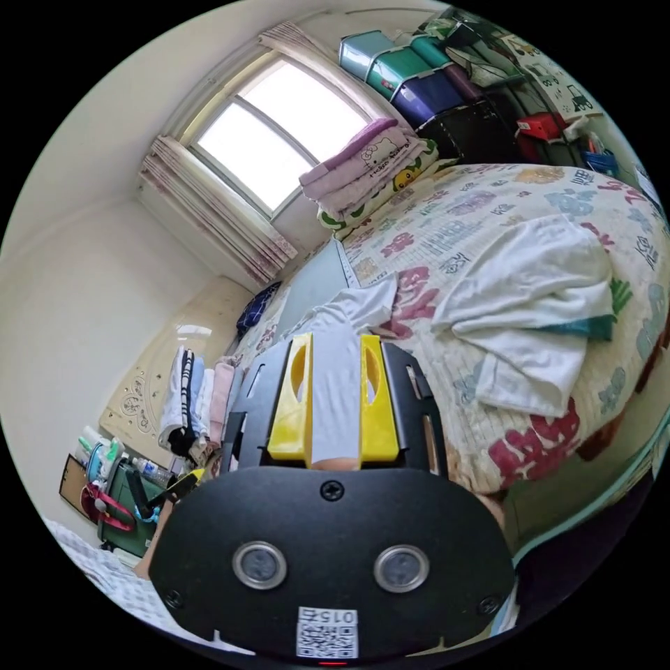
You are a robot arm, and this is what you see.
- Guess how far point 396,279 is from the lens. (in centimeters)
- That's 69.0 cm.
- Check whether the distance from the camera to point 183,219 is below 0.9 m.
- No
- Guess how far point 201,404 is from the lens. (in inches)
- It's about 33.1 in away.
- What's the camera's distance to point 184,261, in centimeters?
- That's 236.8 cm.
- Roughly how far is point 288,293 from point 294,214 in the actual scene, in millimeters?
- I'd say 1203 mm.
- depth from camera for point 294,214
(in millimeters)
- Looks like 2243 mm.
